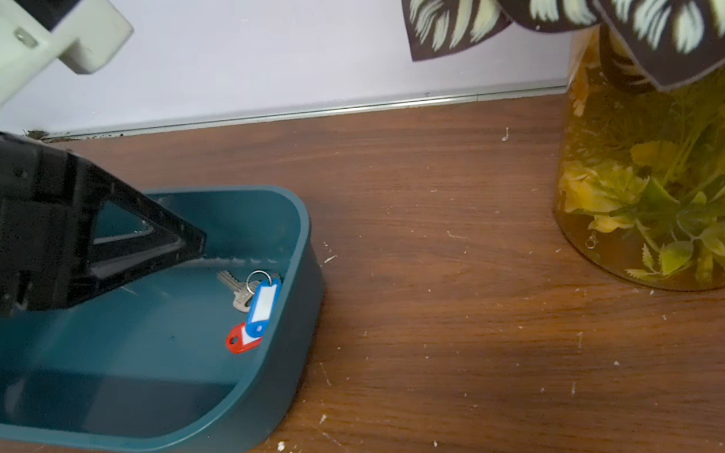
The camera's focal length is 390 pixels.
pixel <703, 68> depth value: 0.085 meters
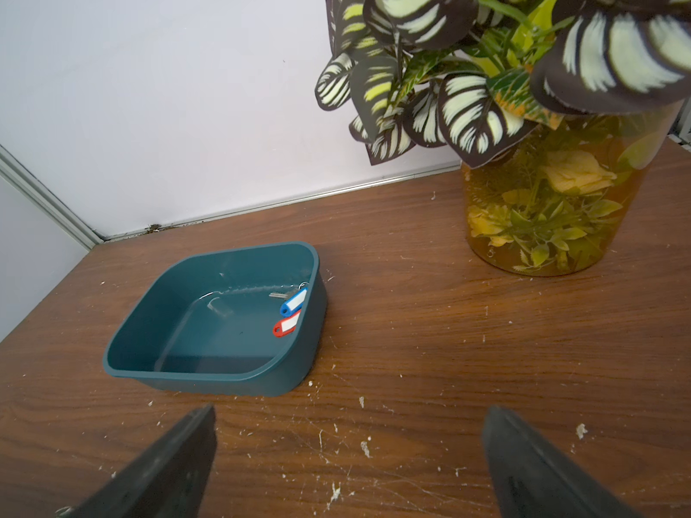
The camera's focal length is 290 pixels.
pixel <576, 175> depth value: 0.232 meters
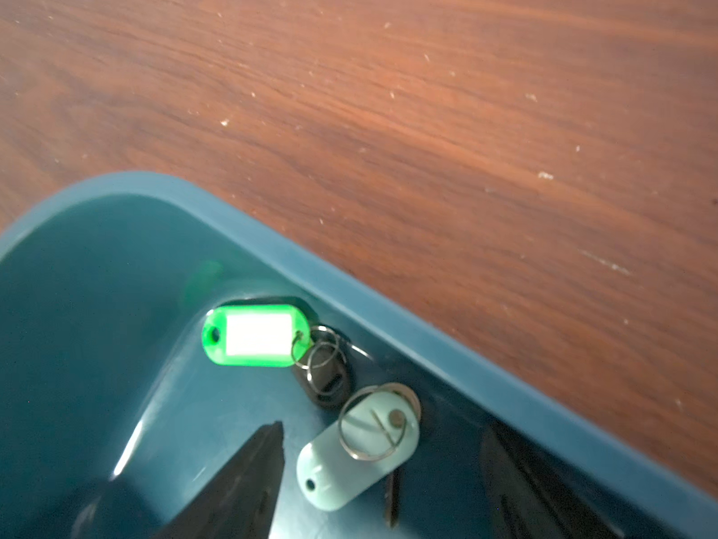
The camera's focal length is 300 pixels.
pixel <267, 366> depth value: 0.123 meters
